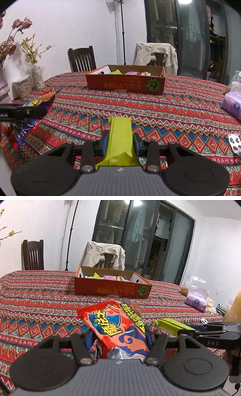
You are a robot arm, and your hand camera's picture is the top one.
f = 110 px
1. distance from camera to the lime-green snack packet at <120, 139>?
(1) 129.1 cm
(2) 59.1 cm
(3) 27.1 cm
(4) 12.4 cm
(4) 12.4 cm
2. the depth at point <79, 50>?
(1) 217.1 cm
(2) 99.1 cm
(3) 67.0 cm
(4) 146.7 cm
(2) 99.1 cm
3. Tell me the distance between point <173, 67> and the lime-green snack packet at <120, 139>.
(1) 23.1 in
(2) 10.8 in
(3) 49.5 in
(3) 49.5 in
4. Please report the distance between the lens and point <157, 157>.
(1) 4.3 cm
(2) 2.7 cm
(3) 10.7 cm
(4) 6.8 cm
(4) 6.8 cm
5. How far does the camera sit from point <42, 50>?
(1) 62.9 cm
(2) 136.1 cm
(1) 62.9 cm
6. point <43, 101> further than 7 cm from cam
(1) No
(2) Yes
(2) Yes
